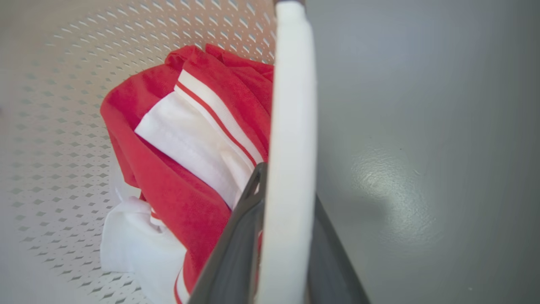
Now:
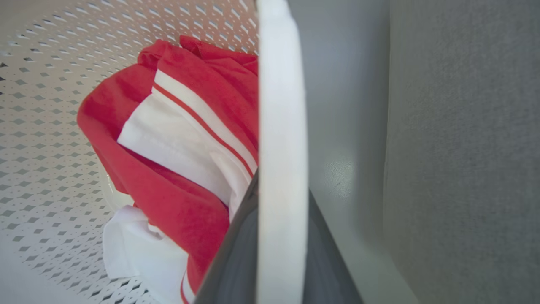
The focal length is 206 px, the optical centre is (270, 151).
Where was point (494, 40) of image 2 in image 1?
out of view
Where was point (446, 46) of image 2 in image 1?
out of view
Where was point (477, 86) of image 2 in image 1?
out of view
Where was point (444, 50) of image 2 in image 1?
out of view
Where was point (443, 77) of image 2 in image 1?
out of view
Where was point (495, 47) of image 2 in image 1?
out of view
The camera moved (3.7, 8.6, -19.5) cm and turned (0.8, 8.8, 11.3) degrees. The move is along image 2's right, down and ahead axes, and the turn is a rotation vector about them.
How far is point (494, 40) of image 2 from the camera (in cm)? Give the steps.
Match in image 1: out of view, so can't triangulate
Estimated depth ≈ 11.8 cm
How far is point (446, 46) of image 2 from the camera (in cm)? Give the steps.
Match in image 1: out of view, so can't triangulate
Estimated depth ≈ 15.9 cm
